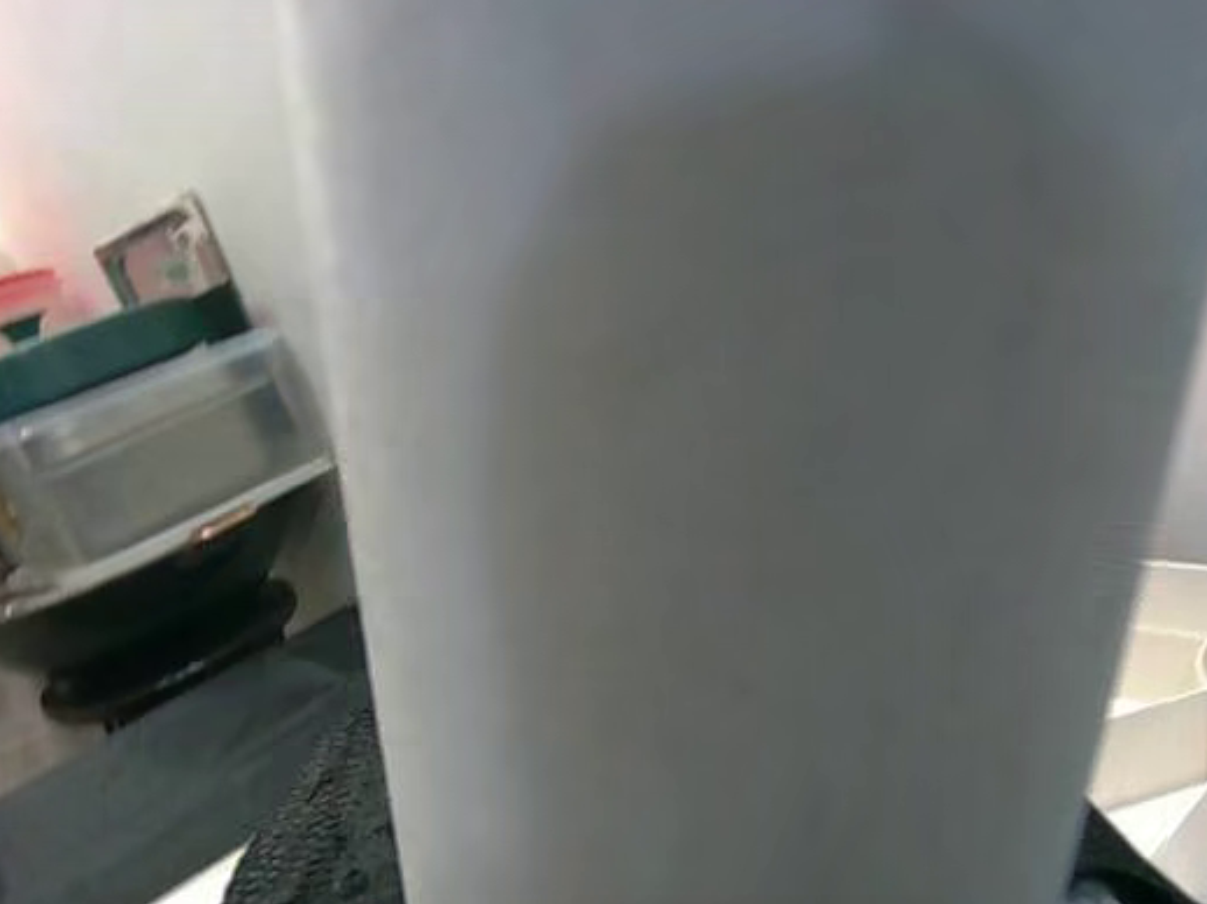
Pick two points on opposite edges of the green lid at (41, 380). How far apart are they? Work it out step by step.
True size ≈ 5.0 cm
Endpoints: (27, 344), (50, 403)
Size in the image = sqrt((50 - 27)^2 + (403 - 344)^2) = 63 px
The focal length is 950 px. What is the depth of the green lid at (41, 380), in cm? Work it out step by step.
Depth = focal length * true size / size in the image = 950 * 5.0 / 63 = 75.4 cm
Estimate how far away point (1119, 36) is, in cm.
4.0
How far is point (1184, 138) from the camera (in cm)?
4.3
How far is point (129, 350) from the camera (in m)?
0.812
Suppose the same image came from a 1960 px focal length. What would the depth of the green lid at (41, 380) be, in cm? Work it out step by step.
Depth = focal length * true size / size in the image = 1960 * 5.0 / 63 = 155.6 cm
